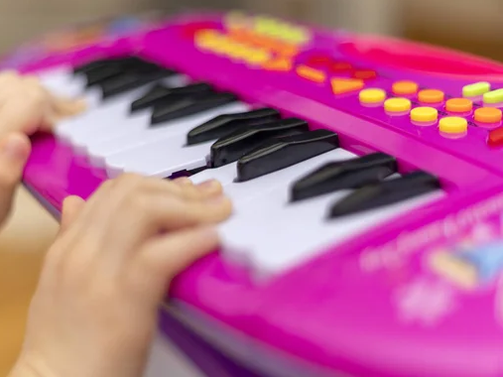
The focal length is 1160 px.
Operator: Jaw opening for the black piano key at x=386, y=193? (in cm) Just the number.
Robot: 0.8
Operator: What is the depth value of the black piano key at x=386, y=193? (in cm) Just the number.
Robot: 38.5
